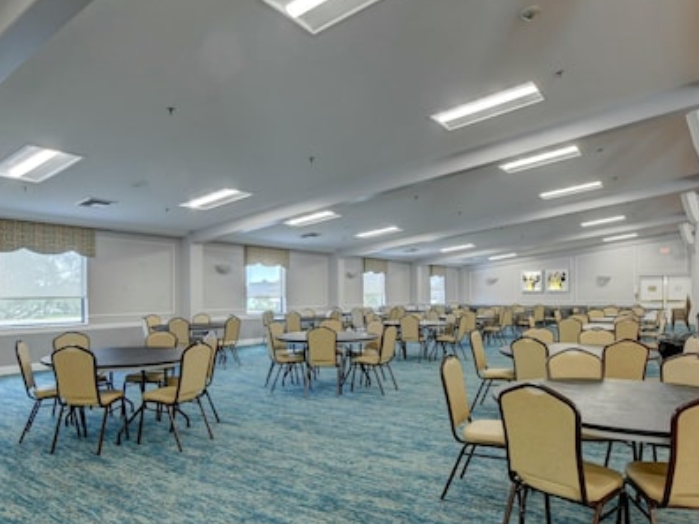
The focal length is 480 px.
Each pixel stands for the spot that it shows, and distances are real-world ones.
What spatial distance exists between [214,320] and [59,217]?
378cm

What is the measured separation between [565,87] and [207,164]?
379 centimetres

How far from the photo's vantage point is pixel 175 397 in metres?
3.59

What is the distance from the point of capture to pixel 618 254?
1688 centimetres

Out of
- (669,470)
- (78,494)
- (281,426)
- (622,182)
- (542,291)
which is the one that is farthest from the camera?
(542,291)

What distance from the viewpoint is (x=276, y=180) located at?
6549mm

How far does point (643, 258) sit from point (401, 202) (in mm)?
11940

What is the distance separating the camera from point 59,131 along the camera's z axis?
4311 millimetres

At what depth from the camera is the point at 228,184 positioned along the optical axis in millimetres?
6569

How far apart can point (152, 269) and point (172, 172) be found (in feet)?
14.7

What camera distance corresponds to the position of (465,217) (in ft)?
34.8

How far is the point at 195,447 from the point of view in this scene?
3.63 meters

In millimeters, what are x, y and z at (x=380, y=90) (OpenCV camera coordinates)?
(245, -1382, 4025)

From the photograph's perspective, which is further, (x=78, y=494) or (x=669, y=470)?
(x=78, y=494)

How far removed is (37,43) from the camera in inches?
104

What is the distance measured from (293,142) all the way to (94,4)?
8.41ft

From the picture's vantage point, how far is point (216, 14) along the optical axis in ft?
9.35

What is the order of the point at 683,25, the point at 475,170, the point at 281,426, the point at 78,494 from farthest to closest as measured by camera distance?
the point at 475,170 → the point at 281,426 → the point at 683,25 → the point at 78,494

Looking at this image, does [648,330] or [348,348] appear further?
[648,330]

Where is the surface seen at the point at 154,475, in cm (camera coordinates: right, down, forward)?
(-130, 142, 305)

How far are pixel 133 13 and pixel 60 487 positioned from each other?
286cm

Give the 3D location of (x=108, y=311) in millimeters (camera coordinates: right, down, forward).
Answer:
(-4538, 944, 8836)

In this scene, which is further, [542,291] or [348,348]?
[542,291]
